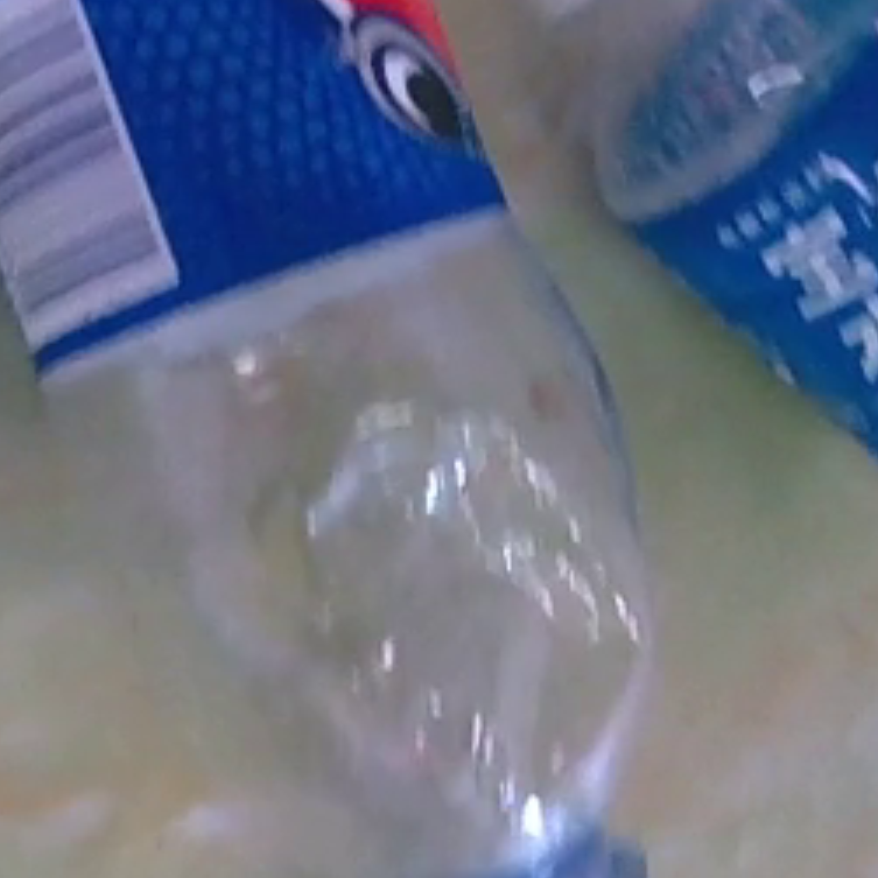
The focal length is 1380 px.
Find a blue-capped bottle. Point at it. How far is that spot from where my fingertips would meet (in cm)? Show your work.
Where the fingertips would meet: pixel (316, 817), depth ≈ 9.5 cm
Blue-capped bottle: pixel (281, 299), depth ≈ 13.3 cm
Ahead = object depth − fingertip depth = 13.3 − 9.5 = 3.8 cm
Right of the fingertips ≈ -0.3 cm
Down from the fingertips ≈ -3.8 cm
Total distance = √(ahead² + right² + down²) = √(3.8² + (-0.3)² + (-3.8)²) = 5.4 cm
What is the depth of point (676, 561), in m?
0.210
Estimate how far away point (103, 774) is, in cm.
17.5
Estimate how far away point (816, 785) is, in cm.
21.4
